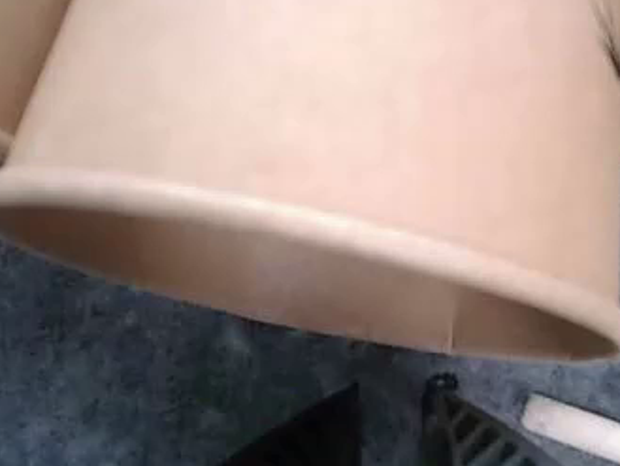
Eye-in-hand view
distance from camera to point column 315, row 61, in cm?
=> 7.4 cm
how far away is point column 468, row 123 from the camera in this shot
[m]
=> 0.074 m
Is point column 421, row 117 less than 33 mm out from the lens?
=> no
